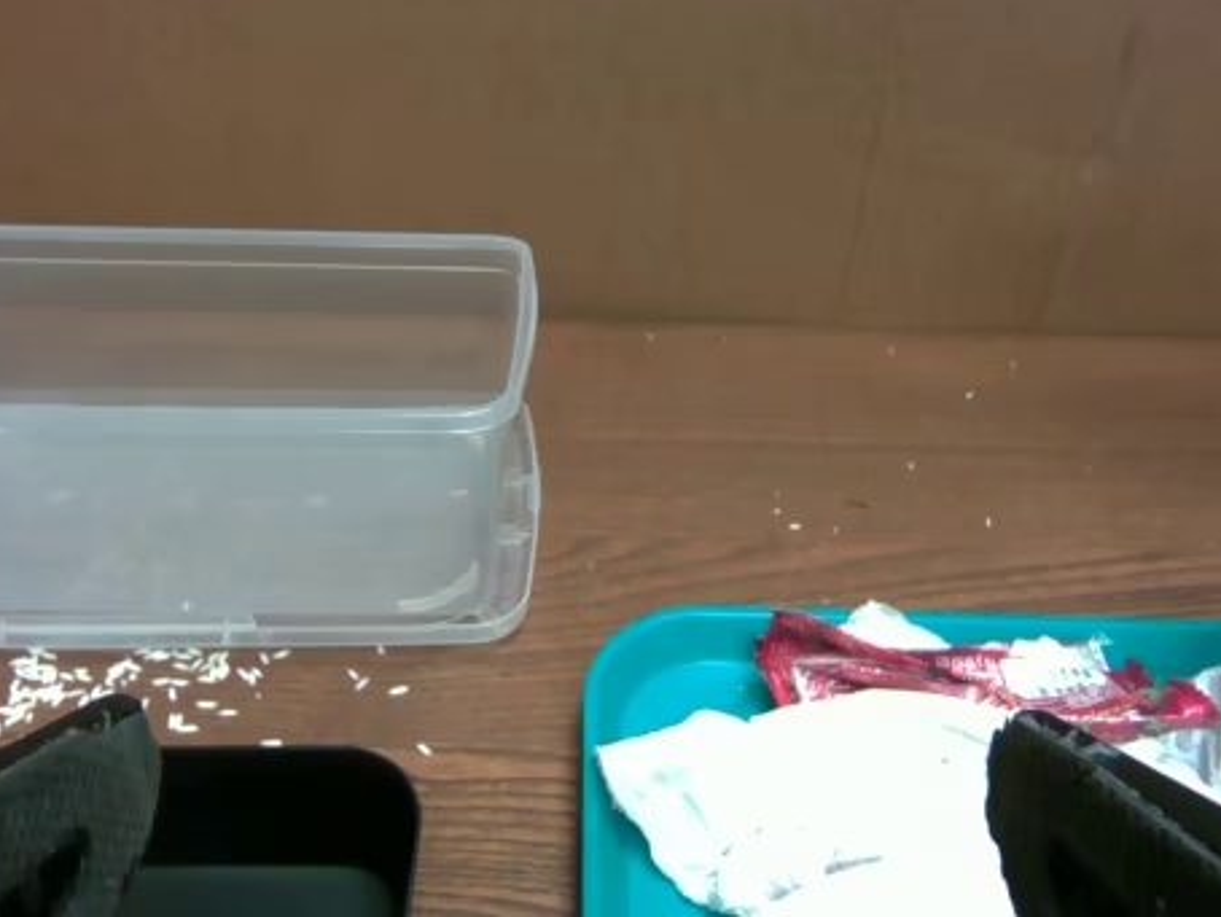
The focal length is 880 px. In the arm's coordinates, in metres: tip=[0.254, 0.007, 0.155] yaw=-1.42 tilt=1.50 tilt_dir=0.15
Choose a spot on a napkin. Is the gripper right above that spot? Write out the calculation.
Napkin: at (818, 783)
Going straight down, the gripper lands: below the image
Offset right in the image ≈ 0.077 m
Offset up in the image ≈ 0.106 m
Image right, in the arm's axes = (cos(yaw), sin(yaw)) = (cos(-1.42), sin(-1.42)) = (0.150, -0.989)
Image up, in the arm's axes = (-sin(yaw), cos(yaw)) = (0.989, 0.150)
Move = offset right × image right + offset up × image up = 0.077 × (0.150, -0.989) + 0.106 × (0.989, 0.150) = (0.116, -0.060) m
Target = tip + move = (0.254, 0.007) + (0.116, -0.060) = (0.370, -0.053) m
Length of the move = √(0.116² + (-0.060)²) = 0.131 m
Lined up (within 0.02 m)? 0.131 ≥ 0.02, so no
